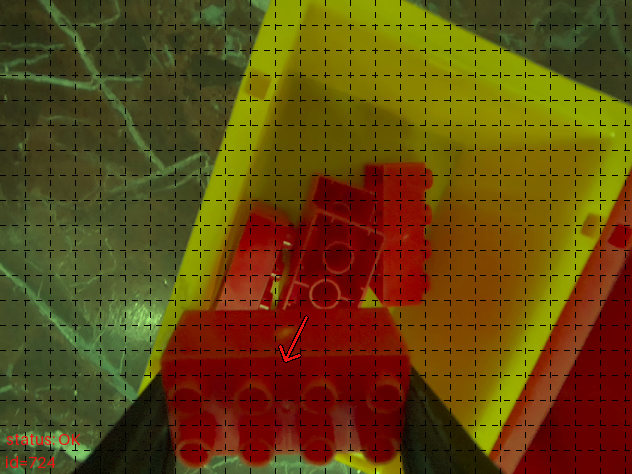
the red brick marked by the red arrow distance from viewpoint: 72 mm
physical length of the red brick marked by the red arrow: 58 mm
